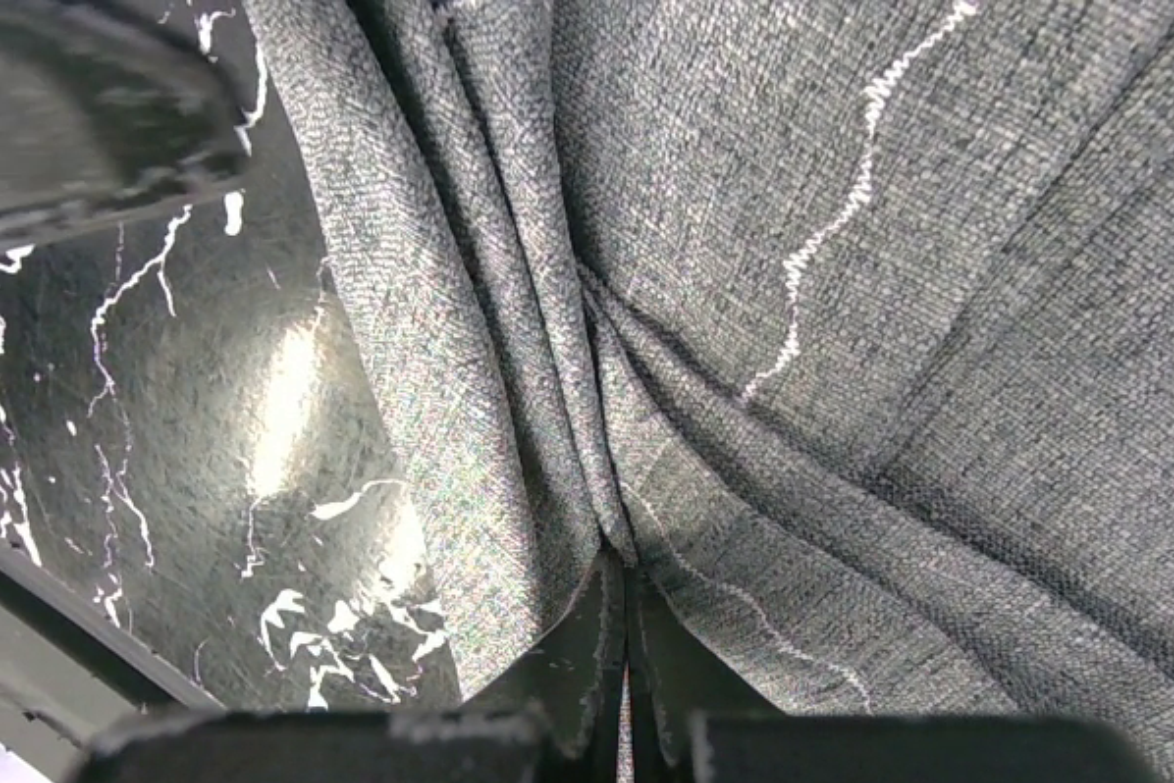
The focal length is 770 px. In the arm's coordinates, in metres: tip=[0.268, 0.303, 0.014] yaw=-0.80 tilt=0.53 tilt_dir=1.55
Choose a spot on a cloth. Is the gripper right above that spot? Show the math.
Cloth: pixel (837, 305)
Going straight down, the gripper lands at: (636, 563)
Gap right in the picture ≈ 0.034 m
Gap up in the picture ≈ 0.059 m
Picture right, in the arm's axes = (cos(yaw), sin(yaw)) = (cos(-0.80), sin(-0.80)) = (0.697, -0.717)
Picture up, in the arm's axes = (-sin(yaw), cos(yaw)) = (0.717, 0.697)
Move = gap right × picture right + gap up × picture up = 0.034 × (0.697, -0.717) + 0.059 × (0.717, 0.697) = (0.066, 0.017) m
Target = tip + move = (0.268, 0.303) + (0.066, 0.017) = (0.334, 0.320) m
Length of the move = √(0.066² + 0.017²) = 0.068 m
Lined up (within 0.02 m)? 0.068 ≥ 0.02, so no
